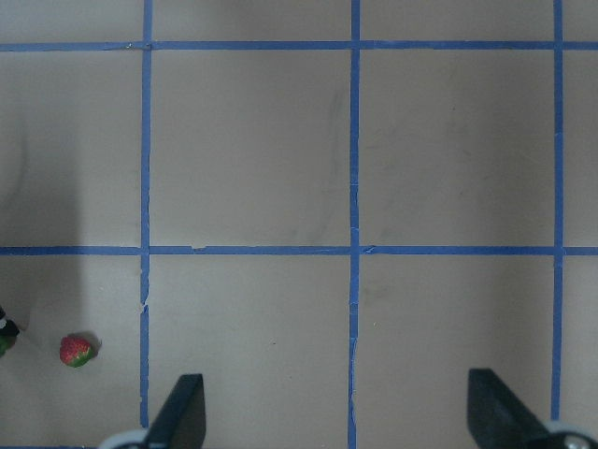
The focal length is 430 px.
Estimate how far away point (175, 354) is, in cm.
50.5
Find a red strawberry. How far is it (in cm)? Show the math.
Pixel: (76, 348)
Edges: (60, 351), (92, 351)
Size in pixels = 92 - 60 = 32 px
True size ≈ 3.4 cm
Distance from the camera = focal length · true size / size in pixels = 430 · 3.4 / 32 = 45.7 cm
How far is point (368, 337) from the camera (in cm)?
50.3
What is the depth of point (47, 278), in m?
0.50
